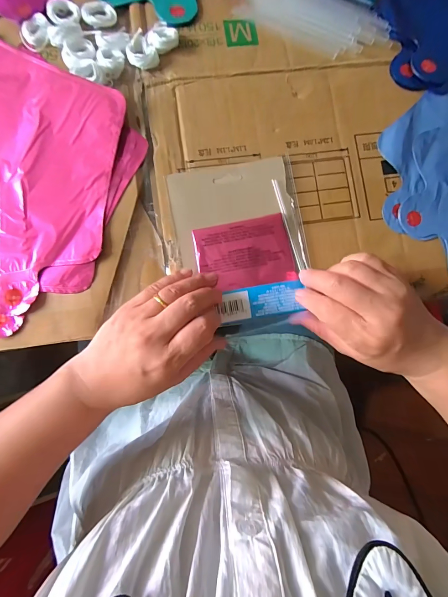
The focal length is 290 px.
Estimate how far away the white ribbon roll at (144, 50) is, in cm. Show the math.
Edge pixels: (132, 37), (156, 67)
Real size ≈ 3.9 cm
Apparent size = √((156 − 132)² + (67 − 37)²) = 38 px
Depth = focal length × real size ÷ apparent size = 290 × 3.9 ÷ 38 = 29.8 cm
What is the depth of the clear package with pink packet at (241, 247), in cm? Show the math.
Edge pixels: (228, 165), (255, 333)
Real size ≈ 16.2 cm
Apparent size = √((255 − 228)² + (333 − 165)²) = 170 px
Depth = focal length × real size ÷ apparent size = 290 × 16.2 ÷ 170 = 27.6 cm
